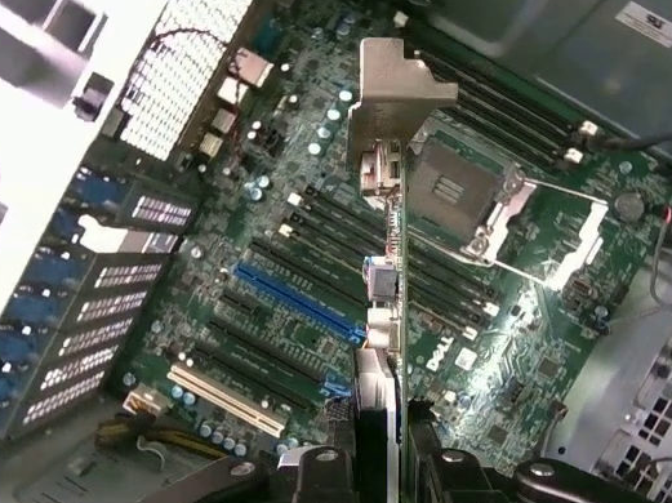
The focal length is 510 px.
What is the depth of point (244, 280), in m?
0.348
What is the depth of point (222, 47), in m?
0.299
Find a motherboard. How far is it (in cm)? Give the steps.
Position in the image: (247, 338)
Edge pixels: (187, 167), (581, 366)
Span in the image = √((581 − 187)² + (366 − 167)²) = 441 px
Physical span ≈ 30.1 cm
Depth = focal length × physical span / span in the image = 510 × 30.1 / 441 = 34.8 cm
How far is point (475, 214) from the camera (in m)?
0.345
